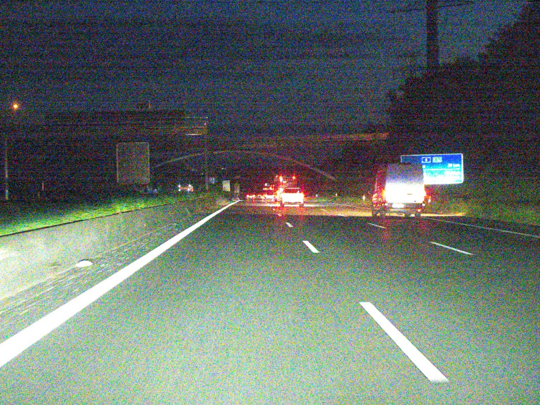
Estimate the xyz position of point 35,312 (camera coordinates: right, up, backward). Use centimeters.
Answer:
(-276, -129, -1390)

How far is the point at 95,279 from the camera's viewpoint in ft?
61.4

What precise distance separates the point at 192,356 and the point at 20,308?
4684 mm

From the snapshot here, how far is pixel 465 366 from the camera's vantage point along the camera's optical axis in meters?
10.1

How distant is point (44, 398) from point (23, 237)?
9021 mm

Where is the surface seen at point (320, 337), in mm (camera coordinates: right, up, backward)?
(501, -1342, -11826)

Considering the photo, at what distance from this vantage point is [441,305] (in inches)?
598

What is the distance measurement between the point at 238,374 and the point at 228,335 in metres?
2.49

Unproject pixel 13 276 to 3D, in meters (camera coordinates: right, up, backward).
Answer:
(-3.48, -1.00, -16.06)

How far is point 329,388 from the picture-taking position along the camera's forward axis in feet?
29.2

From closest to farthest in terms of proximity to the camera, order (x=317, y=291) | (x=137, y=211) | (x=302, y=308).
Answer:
(x=302, y=308), (x=317, y=291), (x=137, y=211)

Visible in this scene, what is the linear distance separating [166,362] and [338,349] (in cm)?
172

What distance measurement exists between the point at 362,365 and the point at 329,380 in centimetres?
83

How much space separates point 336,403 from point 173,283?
10021 millimetres

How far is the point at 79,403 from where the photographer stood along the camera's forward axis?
8.29 metres

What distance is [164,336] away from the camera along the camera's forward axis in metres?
11.8

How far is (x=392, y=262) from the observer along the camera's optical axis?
23923mm

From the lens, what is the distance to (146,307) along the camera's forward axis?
14.7 m

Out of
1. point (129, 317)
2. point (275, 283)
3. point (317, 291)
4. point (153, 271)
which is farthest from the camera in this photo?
point (153, 271)

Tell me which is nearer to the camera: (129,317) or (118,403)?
(118,403)

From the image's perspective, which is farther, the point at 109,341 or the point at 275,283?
the point at 275,283

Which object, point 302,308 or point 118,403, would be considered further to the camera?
point 302,308

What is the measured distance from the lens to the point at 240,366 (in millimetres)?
9949
